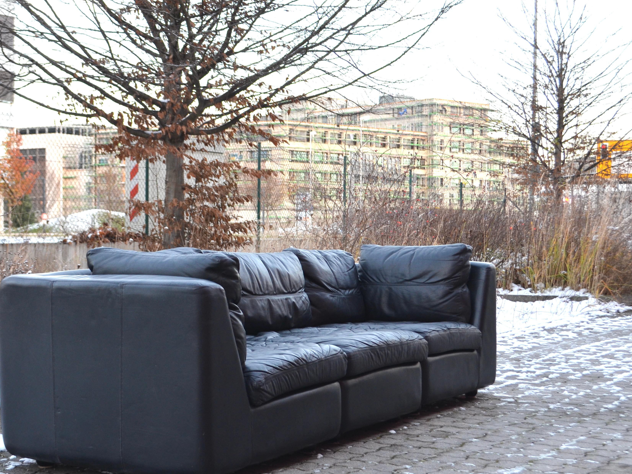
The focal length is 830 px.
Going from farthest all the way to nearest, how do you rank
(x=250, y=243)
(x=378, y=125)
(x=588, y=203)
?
(x=378, y=125) > (x=588, y=203) > (x=250, y=243)

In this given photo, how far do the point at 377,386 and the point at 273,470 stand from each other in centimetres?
104

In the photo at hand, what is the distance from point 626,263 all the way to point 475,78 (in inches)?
194

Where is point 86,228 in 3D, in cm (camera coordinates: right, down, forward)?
(-300, -11, 1068)

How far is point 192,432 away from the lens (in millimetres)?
3614

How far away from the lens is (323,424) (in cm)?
438

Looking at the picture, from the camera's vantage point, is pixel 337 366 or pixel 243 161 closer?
pixel 337 366

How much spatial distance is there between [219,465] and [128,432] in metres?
0.45

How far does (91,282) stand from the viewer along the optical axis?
3883 mm

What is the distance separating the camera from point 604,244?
12643 millimetres

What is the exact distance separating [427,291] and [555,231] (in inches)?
280

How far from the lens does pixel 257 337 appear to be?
5166 millimetres

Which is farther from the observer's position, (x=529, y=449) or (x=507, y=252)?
(x=507, y=252)

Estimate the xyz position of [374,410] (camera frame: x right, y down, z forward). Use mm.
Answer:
(343, 1016, 4851)

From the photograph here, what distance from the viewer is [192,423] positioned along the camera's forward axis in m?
3.62

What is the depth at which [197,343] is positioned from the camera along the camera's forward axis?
12.0 ft

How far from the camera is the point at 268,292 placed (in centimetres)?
544

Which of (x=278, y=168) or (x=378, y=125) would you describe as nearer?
(x=278, y=168)

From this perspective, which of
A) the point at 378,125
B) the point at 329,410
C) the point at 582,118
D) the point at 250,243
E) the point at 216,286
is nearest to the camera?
the point at 216,286

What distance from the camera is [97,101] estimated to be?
873 cm

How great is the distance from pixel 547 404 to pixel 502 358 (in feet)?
7.37

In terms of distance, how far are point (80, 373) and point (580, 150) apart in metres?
13.8

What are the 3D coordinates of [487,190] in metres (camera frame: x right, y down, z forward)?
(2.86, -0.78, 14.09)
